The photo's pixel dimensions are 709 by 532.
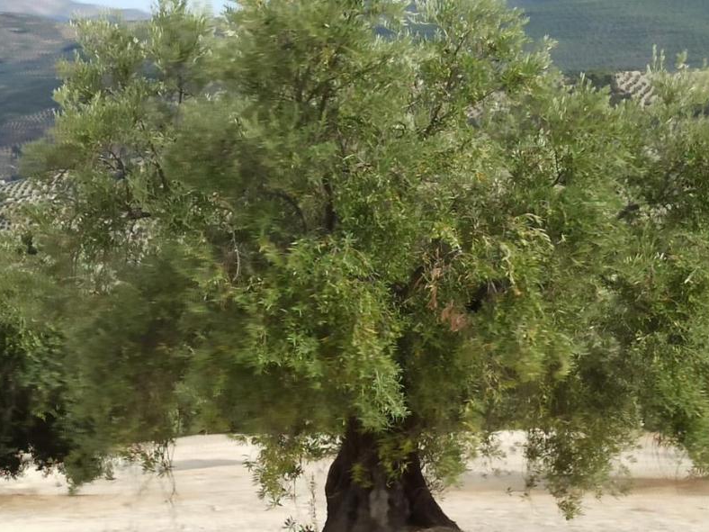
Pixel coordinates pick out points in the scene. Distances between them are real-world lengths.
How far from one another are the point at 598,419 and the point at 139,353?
6573mm

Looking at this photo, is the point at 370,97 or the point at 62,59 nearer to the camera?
the point at 370,97

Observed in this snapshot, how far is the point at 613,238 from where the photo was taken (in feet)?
44.1

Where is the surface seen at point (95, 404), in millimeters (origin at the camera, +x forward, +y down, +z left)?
(14455, 1930, 3602)

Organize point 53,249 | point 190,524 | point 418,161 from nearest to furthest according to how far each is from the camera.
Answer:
point 418,161 → point 53,249 → point 190,524

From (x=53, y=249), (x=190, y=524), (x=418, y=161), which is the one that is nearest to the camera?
(x=418, y=161)

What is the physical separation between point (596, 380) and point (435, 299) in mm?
4222

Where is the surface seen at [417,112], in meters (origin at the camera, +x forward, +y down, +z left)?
(13.94, -2.07, -0.84)

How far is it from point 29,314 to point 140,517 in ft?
33.1

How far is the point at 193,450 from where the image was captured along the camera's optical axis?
4261 centimetres

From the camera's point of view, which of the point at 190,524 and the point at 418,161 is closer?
the point at 418,161

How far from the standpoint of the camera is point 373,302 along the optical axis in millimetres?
11835

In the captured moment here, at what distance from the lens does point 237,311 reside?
12605mm

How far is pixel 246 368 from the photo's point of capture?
499 inches

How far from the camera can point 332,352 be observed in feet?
40.0

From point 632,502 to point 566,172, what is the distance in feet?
45.7

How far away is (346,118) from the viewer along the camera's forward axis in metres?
13.0

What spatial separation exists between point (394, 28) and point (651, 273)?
4.62 metres

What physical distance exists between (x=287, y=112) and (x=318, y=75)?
62 centimetres

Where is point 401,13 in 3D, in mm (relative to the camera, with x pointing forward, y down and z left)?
(13256, -3220, -604)

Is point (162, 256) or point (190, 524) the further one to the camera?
point (190, 524)

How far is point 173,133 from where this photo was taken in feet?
47.9

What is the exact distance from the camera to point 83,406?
14682 millimetres
